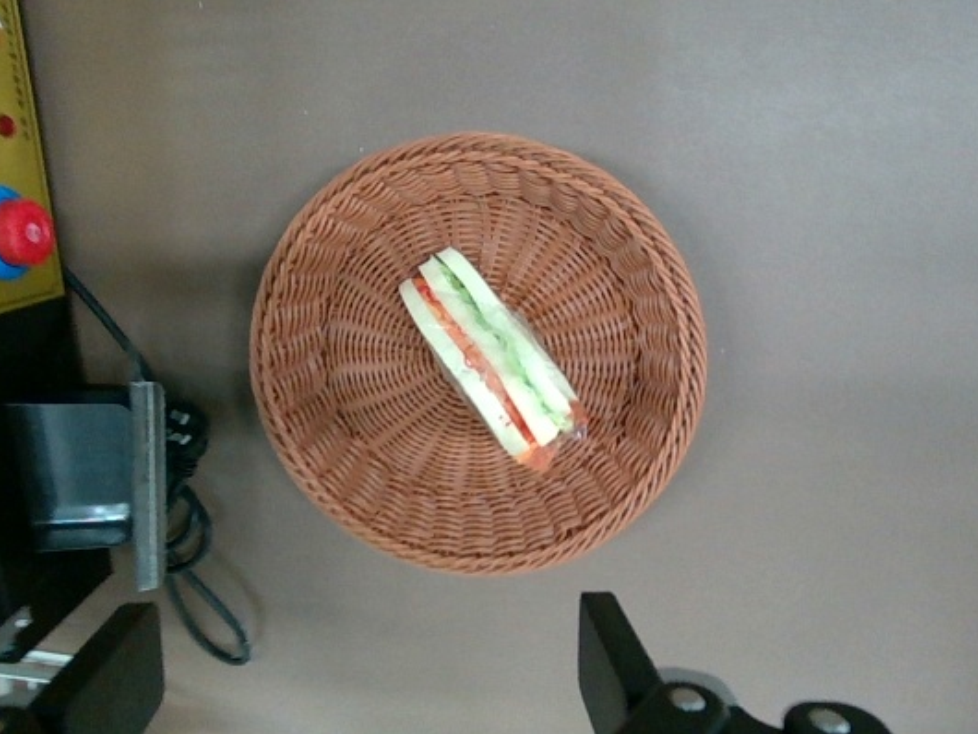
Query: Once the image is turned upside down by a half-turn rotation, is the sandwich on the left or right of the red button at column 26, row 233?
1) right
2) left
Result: 2) left
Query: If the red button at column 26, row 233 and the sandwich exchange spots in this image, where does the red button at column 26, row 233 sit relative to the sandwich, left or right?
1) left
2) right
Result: 2) right
